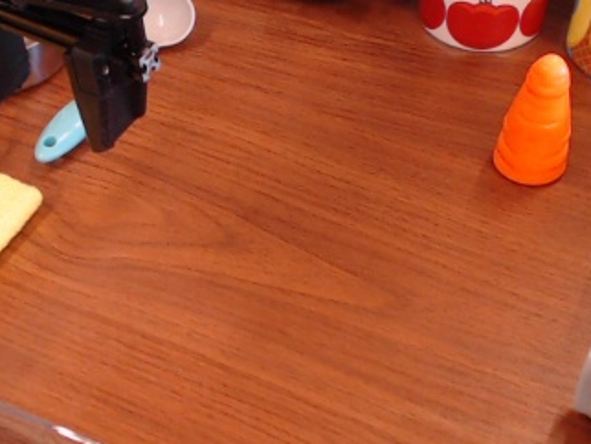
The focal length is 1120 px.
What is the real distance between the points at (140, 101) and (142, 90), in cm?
0.6
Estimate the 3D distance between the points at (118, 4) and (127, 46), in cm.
1.6
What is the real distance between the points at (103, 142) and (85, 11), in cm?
5.6
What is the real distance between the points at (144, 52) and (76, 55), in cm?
2.2
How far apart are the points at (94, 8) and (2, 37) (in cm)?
7.6
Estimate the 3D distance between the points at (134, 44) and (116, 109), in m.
0.040
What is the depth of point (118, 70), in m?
0.376
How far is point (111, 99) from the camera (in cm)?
37.9
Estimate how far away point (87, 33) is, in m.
0.377
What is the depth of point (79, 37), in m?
0.376
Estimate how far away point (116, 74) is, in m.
0.376
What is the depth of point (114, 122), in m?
0.390
